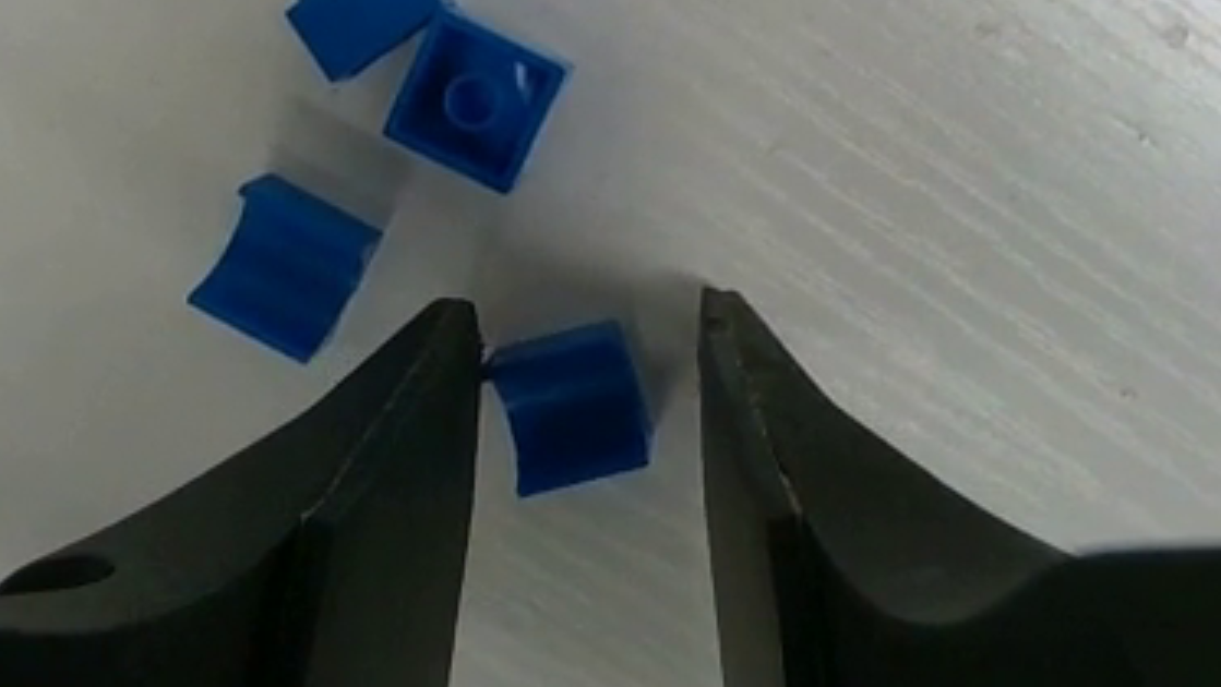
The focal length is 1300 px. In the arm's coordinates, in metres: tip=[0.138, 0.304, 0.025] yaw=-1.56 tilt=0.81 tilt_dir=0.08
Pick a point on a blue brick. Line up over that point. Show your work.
Blue brick: at (567, 404)
Spot straight below the gripper: (586, 324)
Gap right in the image ≈ -0.002 m
Gap up in the image ≈ -0.008 m
Image right, in the arm's axes = (cos(yaw), sin(yaw)) = (cos(-1.56), sin(-1.56)) = (0.011, -1.000)
Image up, in the arm's axes = (-sin(yaw), cos(yaw)) = (1.000, 0.011)
Move = gap right * image right + gap up * image up = -0.002 * (0.011, -1.000) + (-0.008) * (1.000, 0.011) = (-0.008, 0.002) m
Target = tip + move = (0.138, 0.304) + (-0.008, 0.002) = (0.130, 0.306) m
Distance to move = sqrt((-0.008)^2 + 0.002^2) = 0.008 m
Lined up before moving (within 0.02 m)? 0.008 < 0.02, so yes
